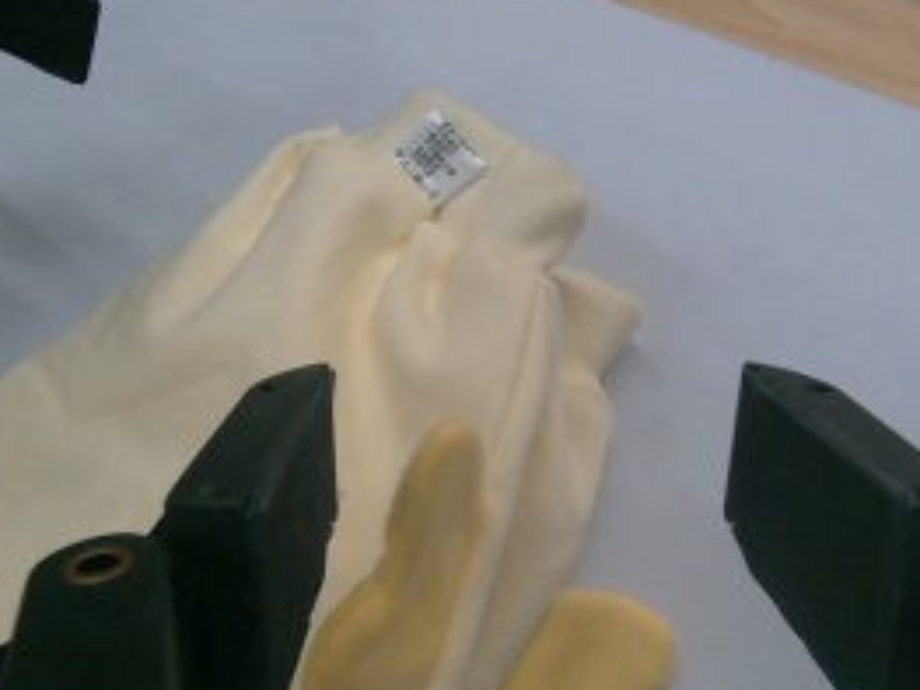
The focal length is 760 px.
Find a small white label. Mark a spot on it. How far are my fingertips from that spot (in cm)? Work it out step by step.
Where the fingertips would meet: at (524, 421), depth ≈ 11.2 cm
Small white label: at (435, 159), depth ≈ 17.4 cm
Ahead = object depth − fingertip depth = 17.4 − 11.2 = 6.2 cm
Right of the fingertips ≈ -1.5 cm
Down from the fingertips ≈ -5.6 cm
Straight-line distance = √(ahead² + right² + down²) = √(6.2² + (-1.5)² + (-5.6)²) = 8.5 cm
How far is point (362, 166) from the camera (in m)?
0.173
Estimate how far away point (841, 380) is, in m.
0.190
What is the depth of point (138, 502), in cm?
17.5
